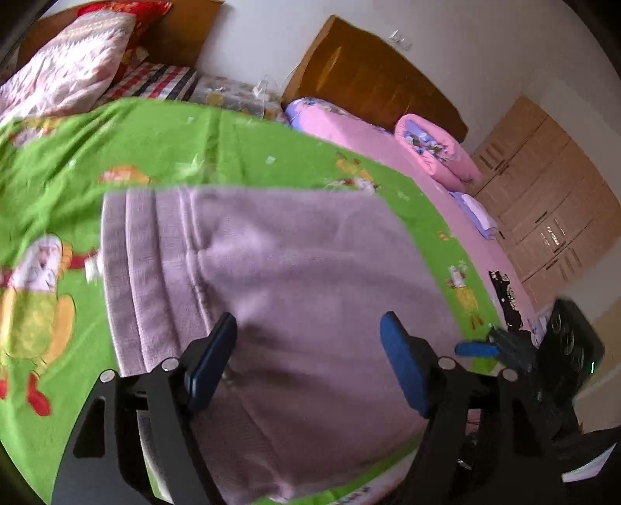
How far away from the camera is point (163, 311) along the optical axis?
0.103m

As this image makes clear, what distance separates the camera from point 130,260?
10.6 centimetres

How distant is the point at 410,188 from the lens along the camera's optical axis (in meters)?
0.617

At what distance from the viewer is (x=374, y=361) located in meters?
0.147

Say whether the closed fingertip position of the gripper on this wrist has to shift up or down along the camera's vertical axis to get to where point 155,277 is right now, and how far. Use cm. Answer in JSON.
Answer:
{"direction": "up", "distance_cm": 2.3}

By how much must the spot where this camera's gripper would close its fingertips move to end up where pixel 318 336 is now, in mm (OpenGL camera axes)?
(6, -14, -13)

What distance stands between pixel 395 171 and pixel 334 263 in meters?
0.567

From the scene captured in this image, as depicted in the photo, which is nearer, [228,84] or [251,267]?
[251,267]

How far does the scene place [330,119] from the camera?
1.028 meters

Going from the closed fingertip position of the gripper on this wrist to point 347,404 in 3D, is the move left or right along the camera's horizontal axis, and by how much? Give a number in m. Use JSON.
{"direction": "right", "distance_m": 0.023}

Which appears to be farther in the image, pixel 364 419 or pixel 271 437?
pixel 364 419

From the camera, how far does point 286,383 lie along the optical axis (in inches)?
4.51

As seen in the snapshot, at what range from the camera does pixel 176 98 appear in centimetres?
71.5

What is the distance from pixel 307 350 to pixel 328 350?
0.047 ft

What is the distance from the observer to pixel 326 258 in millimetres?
180

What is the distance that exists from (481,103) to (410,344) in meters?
2.799

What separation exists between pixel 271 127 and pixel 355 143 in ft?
2.118

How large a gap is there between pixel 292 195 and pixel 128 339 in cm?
17.2

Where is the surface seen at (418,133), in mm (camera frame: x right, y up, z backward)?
(758, 845, -1382)

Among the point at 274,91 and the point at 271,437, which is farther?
the point at 274,91

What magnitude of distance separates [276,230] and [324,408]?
123 millimetres

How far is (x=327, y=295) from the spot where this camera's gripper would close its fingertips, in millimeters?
37

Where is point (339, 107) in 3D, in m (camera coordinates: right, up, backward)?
(0.192, 0.947, -1.310)

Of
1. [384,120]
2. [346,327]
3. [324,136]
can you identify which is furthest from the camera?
[384,120]

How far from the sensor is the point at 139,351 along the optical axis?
0.087 metres

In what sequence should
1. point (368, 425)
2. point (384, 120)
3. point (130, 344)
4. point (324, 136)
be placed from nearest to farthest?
1. point (130, 344)
2. point (368, 425)
3. point (324, 136)
4. point (384, 120)

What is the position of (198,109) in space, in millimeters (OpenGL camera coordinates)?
(-196, 262, -339)
